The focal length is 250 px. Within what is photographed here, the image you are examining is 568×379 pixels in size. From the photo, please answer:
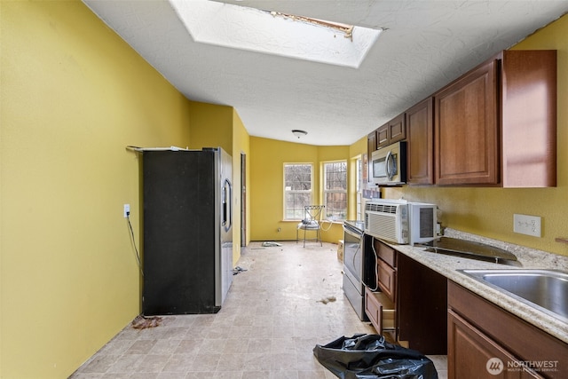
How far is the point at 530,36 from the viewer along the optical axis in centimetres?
149

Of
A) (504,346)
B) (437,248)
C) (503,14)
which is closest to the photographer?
(504,346)

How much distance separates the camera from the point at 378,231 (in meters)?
2.18

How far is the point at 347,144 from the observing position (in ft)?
18.7

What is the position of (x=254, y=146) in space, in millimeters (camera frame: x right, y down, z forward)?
(-724, -1038, 6090)

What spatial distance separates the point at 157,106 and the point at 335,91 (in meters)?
2.06

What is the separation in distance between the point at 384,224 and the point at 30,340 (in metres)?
2.44

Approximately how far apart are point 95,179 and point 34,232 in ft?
1.91

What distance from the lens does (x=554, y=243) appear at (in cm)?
135

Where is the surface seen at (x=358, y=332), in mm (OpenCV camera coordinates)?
(655, 1263, 2209)

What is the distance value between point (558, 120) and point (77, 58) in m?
2.99

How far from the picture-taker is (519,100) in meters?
1.31

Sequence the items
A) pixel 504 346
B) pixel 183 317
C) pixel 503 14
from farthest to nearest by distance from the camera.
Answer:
pixel 183 317
pixel 503 14
pixel 504 346

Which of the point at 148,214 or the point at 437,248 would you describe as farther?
the point at 148,214

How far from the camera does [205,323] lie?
2402mm

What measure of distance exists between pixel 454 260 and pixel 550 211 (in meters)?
0.55

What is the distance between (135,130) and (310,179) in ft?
14.0

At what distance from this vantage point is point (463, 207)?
6.77 feet

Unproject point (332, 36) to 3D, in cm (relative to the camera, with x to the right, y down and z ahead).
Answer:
(42, -133, 218)

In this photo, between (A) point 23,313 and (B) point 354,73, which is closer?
(A) point 23,313

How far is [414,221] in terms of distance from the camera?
6.37ft

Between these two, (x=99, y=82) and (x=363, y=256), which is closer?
(x=99, y=82)

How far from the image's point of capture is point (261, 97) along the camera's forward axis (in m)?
3.33
